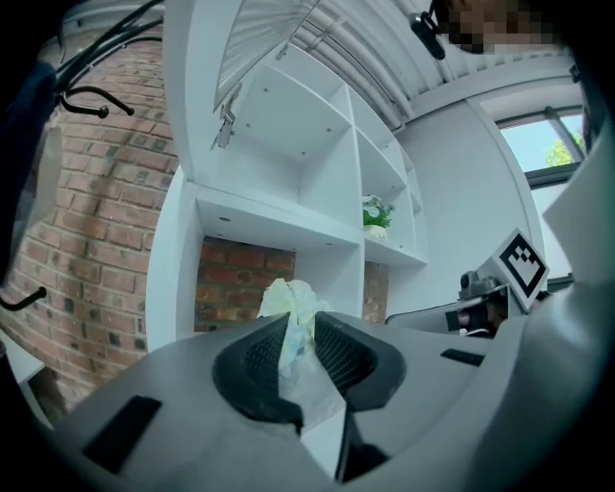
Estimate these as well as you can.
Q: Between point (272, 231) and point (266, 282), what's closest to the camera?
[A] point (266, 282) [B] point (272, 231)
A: [B] point (272, 231)
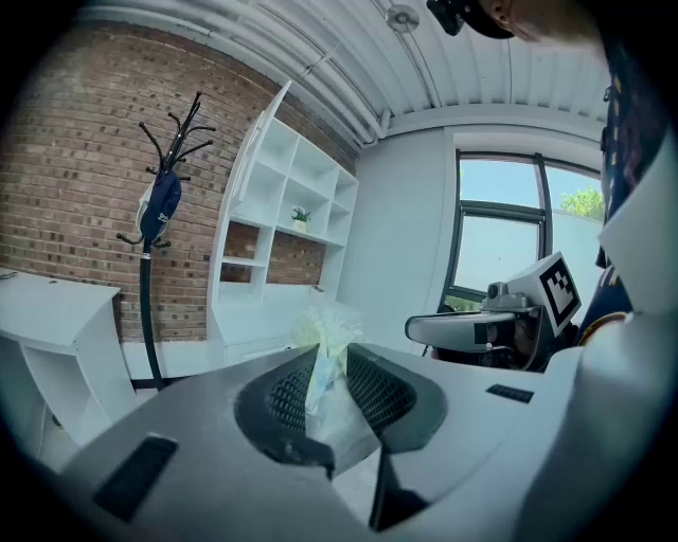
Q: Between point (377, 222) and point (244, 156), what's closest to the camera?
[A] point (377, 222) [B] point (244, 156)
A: [B] point (244, 156)
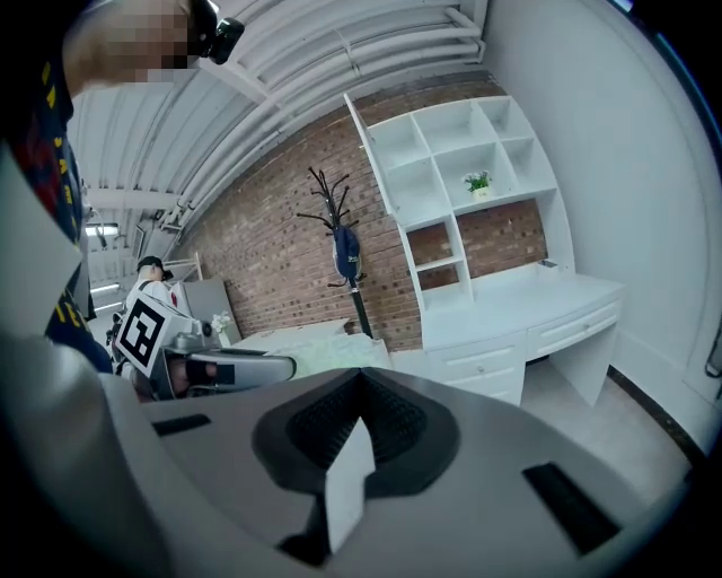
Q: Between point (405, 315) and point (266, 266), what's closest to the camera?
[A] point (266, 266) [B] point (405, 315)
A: [B] point (405, 315)
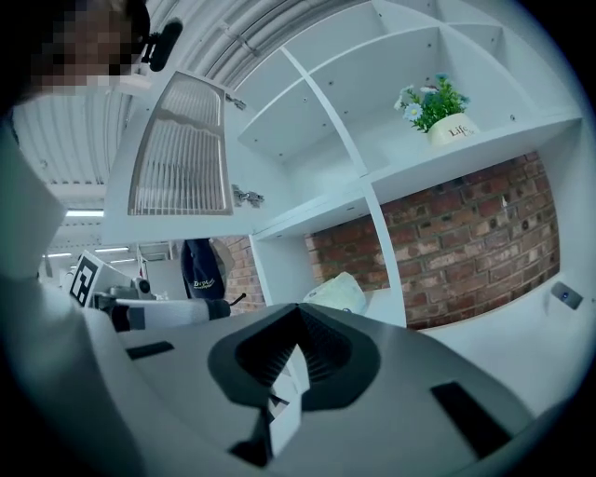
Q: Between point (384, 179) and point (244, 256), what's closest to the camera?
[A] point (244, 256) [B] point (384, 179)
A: [B] point (384, 179)
